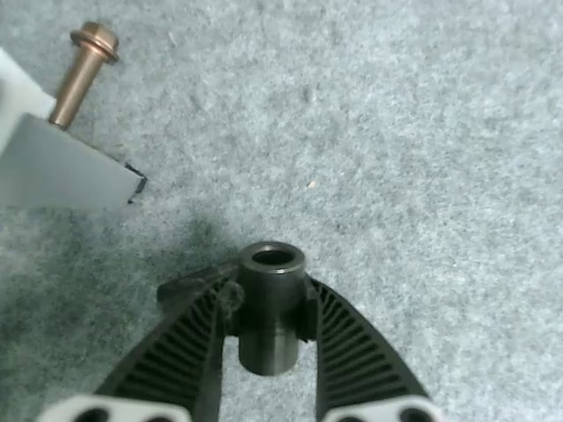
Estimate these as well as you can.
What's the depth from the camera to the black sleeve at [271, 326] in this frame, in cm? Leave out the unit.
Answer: 11.1
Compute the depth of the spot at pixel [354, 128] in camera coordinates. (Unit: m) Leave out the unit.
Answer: 0.174
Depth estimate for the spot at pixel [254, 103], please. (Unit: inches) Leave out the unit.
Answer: 6.9
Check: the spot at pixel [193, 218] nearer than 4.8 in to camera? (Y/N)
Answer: N
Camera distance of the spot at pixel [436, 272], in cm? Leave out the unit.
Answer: 16.0
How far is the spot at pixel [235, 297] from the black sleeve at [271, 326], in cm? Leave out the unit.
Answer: 1.3
